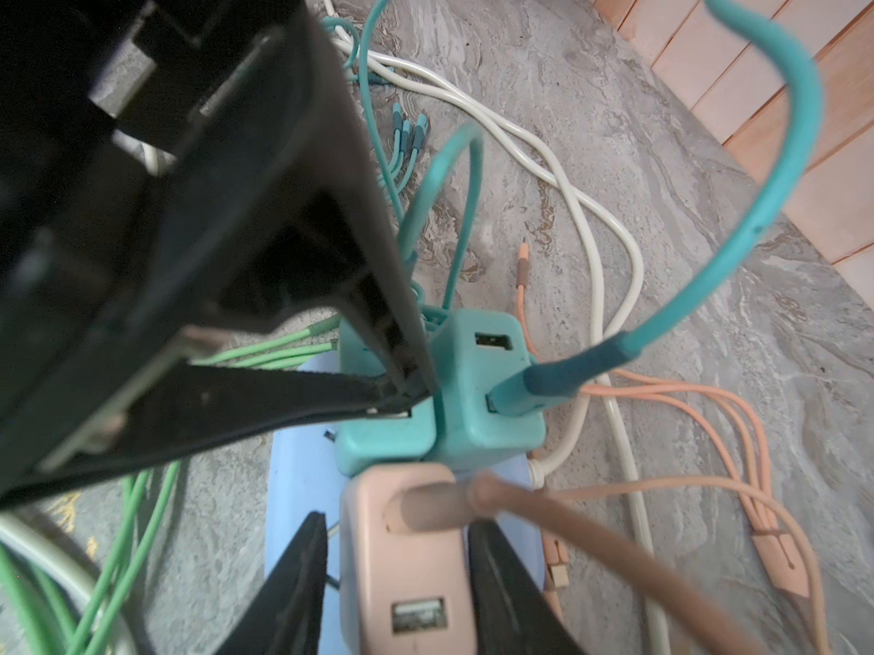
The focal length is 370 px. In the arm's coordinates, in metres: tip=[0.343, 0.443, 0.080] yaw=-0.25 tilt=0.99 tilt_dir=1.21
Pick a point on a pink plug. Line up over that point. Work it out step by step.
Pink plug: at (401, 561)
Going straight down, the gripper lands at: (389, 529)
Gap right in the image ≈ 0.001 m
Gap up in the image ≈ -0.006 m
Image right, in the arm's axes = (cos(yaw), sin(yaw)) = (cos(-0.25), sin(-0.25)) = (0.969, -0.247)
Image up, in the arm's axes = (-sin(yaw), cos(yaw)) = (0.247, 0.969)
Move = gap right · image right + gap up · image up = 0.001 · (0.969, -0.247) + (-0.006) · (0.247, 0.969) = (-0.001, -0.006) m
Target = tip + move = (0.343, 0.443) + (-0.001, -0.006) = (0.342, 0.437) m
Length of the move = √((-0.001)² + (-0.006)²) = 0.006 m
Lined up before moving (within 0.02 m)? 0.006 < 0.02, so yes
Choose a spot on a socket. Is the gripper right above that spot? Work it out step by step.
Socket: at (295, 459)
Going straight down, the gripper lands at: (389, 529)
Gap right in the image ≈ -0.028 m
Gap up in the image ≈ 0.022 m
Image right, in the arm's axes = (cos(yaw), sin(yaw)) = (cos(-0.25), sin(-0.25)) = (0.969, -0.247)
Image up, in the arm's axes = (-sin(yaw), cos(yaw)) = (0.247, 0.969)
Move = gap right · image right + gap up · image up = -0.028 · (0.969, -0.247) + 0.022 · (0.247, 0.969) = (-0.022, 0.028) m
Target = tip + move = (0.343, 0.443) + (-0.022, 0.028) = (0.321, 0.471) m
Length of the move = √((-0.022)² + 0.028²) = 0.036 m
Lined up (within 0.02 m)? 0.036 ≥ 0.02, so no
